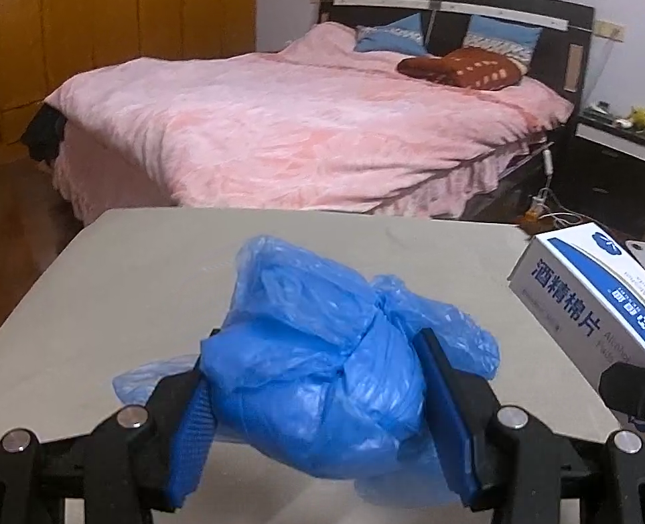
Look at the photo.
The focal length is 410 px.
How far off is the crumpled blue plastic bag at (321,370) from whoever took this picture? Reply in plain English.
8.7 cm.

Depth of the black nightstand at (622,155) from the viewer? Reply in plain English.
Depth: 145.0 cm.

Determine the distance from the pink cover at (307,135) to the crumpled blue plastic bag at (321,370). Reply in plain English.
Straight line: 73.2 cm.

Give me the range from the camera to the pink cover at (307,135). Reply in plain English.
It's 76.8 cm away.

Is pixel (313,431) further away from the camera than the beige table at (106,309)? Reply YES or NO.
NO.

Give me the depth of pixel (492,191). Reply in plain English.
Around 124.3 cm.

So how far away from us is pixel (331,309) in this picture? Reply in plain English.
9.6 cm or so.

